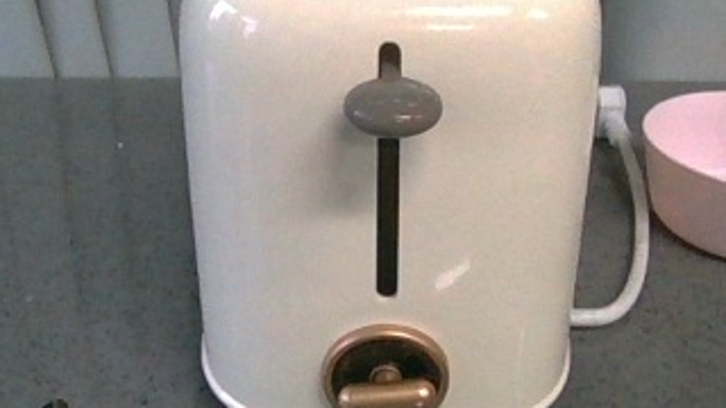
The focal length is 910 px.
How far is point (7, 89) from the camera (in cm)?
60.1
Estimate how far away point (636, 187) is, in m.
0.456
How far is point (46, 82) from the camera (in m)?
0.613
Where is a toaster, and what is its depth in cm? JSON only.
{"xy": [391, 96], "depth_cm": 21.8}
